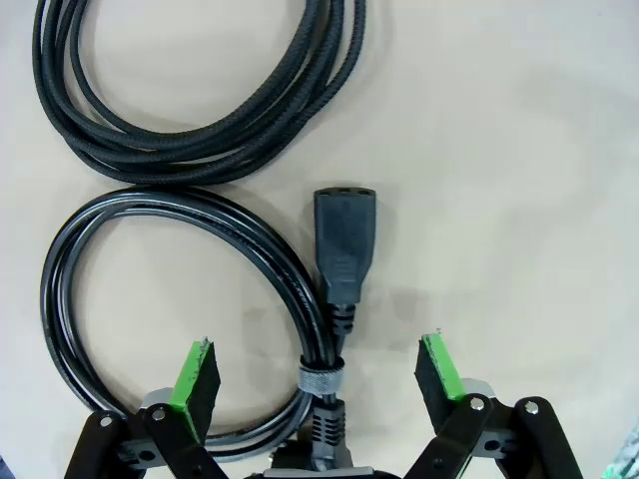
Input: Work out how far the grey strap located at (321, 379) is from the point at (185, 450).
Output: About 73 mm, straight-line.
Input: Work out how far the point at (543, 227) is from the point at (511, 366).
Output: About 74 mm, straight-line.
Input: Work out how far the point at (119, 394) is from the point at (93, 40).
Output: About 189 mm, straight-line.
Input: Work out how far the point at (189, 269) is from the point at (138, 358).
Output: About 63 mm, straight-line.
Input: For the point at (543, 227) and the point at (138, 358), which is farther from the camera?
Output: The point at (138, 358) is further.
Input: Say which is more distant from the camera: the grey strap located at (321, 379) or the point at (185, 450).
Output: The grey strap located at (321, 379) is further.
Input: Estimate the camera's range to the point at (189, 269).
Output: I'd estimate 152 mm.
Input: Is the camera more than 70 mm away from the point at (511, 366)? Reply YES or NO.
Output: YES
